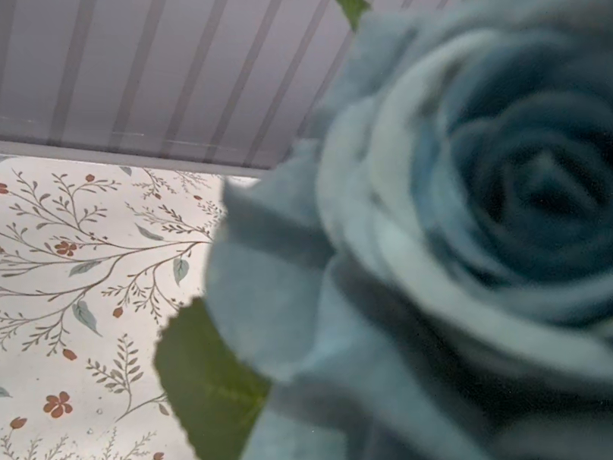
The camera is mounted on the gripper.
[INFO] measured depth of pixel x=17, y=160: 46.8 cm.
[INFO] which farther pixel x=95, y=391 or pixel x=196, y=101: Pixel x=196, y=101.
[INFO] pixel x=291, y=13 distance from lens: 55.8 cm.
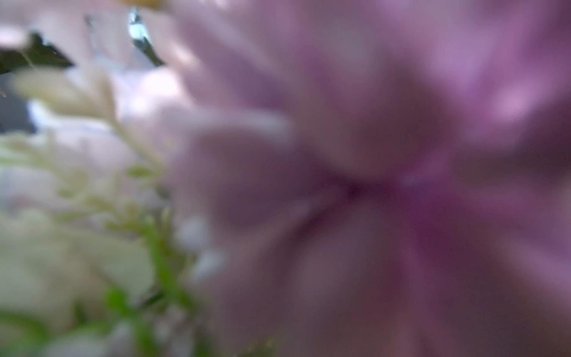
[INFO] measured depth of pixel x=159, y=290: 6.5 cm.
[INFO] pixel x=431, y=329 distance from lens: 5.5 cm.
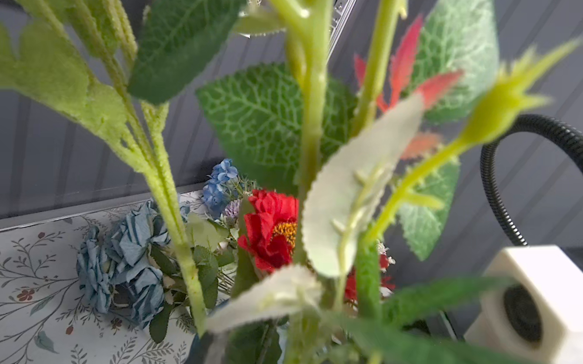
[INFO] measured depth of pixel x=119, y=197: 57.3 cm.
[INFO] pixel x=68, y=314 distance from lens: 36.3 cm.
